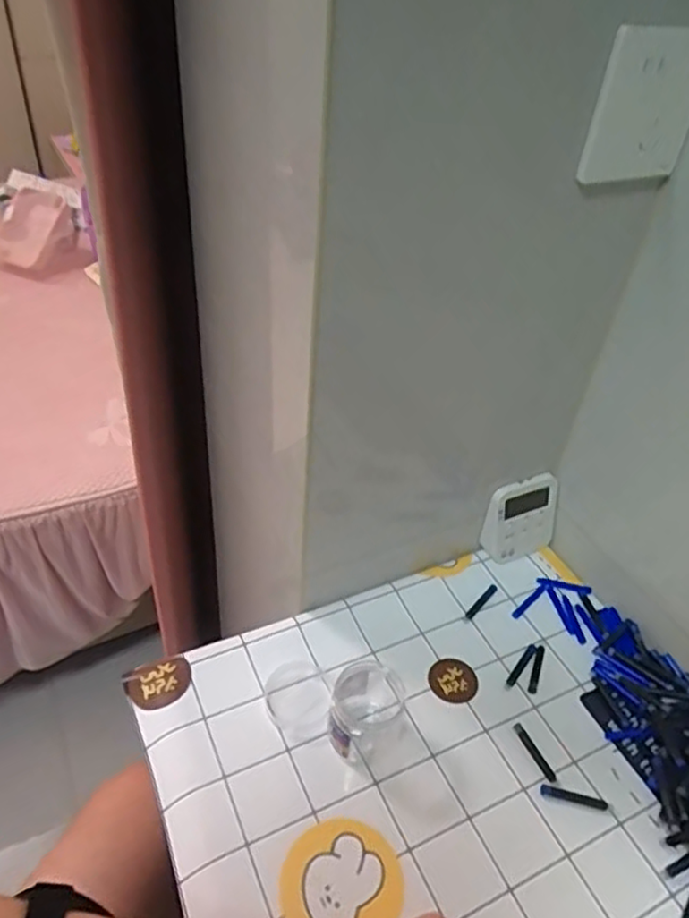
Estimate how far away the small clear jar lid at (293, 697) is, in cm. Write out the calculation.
Opposite edges: (297, 661), (297, 743)
True span ≈ 6.4 cm
Span in the image = 743 - 661 = 82 px
Focal length ≈ 660 px
Distance from the camera = focal length * true span / span in the image = 660 * 6.4 / 82 = 51.5 cm
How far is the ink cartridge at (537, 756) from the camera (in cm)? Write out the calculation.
Opposite edges: (515, 724), (555, 783)
True span ≈ 5.3 cm
Span in the image = sqrt((555 - 515)^2 + (783 - 724)^2) = 71 px
Distance from the camera = focal length * true span / span in the image = 660 * 5.3 / 71 = 49.3 cm
